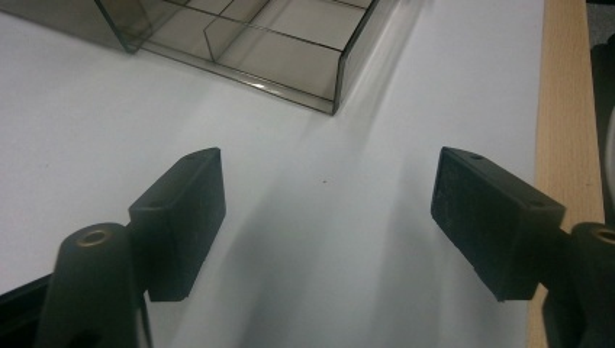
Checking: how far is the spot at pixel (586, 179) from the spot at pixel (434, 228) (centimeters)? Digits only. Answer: 9.0
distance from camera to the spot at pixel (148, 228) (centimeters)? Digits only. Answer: 6.3
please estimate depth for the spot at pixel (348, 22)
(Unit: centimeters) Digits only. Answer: 17.3
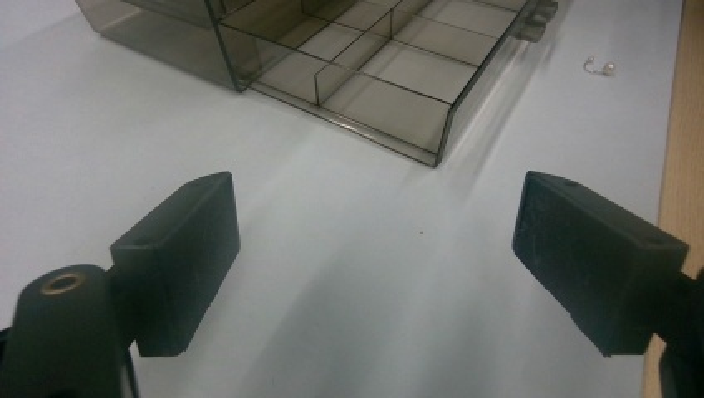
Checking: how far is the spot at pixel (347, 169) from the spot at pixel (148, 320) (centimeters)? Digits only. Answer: 10.2
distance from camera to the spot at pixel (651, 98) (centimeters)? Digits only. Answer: 17.7
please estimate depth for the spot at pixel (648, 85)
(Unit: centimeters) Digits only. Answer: 18.4
